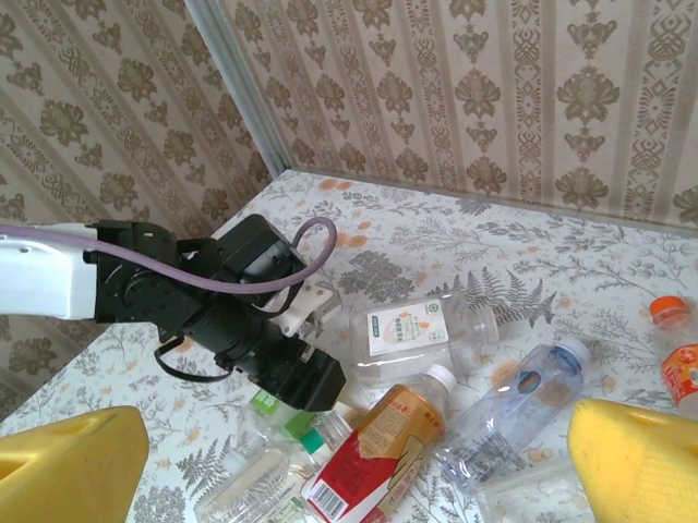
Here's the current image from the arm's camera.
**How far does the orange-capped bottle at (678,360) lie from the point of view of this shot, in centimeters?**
36.4 centimeters

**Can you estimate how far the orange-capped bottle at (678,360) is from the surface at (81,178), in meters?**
0.839 meters

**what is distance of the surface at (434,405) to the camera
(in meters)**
0.400 meters

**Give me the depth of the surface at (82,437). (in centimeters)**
7.4 centimeters

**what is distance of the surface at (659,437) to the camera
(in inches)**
2.8 inches

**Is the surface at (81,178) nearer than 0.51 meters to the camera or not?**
no

